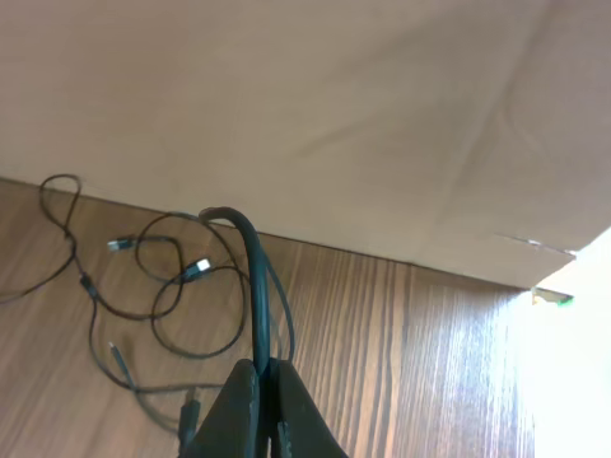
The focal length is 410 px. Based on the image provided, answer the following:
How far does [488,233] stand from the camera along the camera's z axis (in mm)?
436

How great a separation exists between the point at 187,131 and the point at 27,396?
367 mm

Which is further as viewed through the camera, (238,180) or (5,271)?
(5,271)

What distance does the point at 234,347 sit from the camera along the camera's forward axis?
19.17 inches

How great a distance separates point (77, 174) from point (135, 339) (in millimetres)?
236

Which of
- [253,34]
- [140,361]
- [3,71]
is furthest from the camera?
[140,361]

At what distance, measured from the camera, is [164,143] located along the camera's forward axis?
42.3cm

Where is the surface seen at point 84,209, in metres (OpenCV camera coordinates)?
(-0.322, -0.029, 0.572)

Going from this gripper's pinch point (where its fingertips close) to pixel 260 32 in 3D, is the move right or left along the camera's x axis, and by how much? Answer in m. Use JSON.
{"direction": "left", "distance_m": 0.022}

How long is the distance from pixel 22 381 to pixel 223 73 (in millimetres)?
436

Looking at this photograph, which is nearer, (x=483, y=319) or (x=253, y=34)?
(x=253, y=34)

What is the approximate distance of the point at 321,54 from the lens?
0.930ft

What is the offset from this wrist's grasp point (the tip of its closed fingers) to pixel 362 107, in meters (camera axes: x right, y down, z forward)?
(0.052, -0.128, 0.226)

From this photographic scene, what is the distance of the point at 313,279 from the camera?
52.9 centimetres

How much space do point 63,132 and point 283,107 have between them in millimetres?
282

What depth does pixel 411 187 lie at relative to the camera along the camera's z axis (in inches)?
15.62

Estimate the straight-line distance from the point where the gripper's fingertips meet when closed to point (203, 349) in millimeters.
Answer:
421

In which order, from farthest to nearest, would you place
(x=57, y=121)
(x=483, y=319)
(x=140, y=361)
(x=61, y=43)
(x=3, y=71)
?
(x=483, y=319) → (x=140, y=361) → (x=57, y=121) → (x=3, y=71) → (x=61, y=43)

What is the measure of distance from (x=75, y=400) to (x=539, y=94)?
535 millimetres

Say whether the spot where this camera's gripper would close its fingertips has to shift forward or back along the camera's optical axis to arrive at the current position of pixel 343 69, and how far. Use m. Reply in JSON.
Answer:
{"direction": "forward", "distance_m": 0.198}

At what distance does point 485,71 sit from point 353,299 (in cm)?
31.4

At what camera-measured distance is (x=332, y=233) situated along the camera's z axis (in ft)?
1.685

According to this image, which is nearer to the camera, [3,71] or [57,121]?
[3,71]

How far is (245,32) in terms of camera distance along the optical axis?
0.279 meters

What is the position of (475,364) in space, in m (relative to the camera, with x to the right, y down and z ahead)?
(0.190, 0.153, 0.485)

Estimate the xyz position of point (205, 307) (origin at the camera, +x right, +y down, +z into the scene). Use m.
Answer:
(-0.126, 0.098, 0.509)

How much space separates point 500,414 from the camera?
0.462 metres
